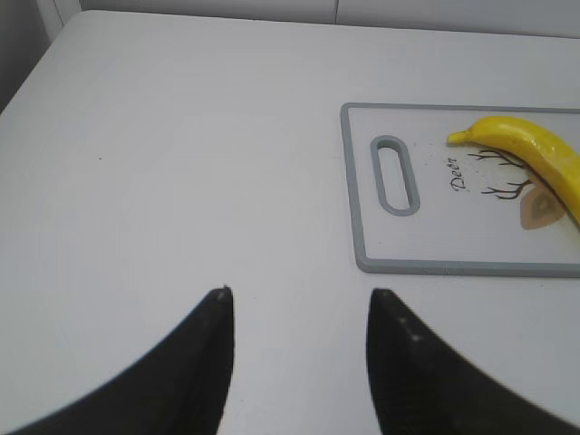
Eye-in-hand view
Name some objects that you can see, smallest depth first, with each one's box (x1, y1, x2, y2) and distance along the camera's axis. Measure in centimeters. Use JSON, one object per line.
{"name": "white cutting board", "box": [342, 103, 580, 276], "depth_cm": 42.5}
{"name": "yellow banana", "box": [447, 116, 580, 224], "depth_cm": 44.1}

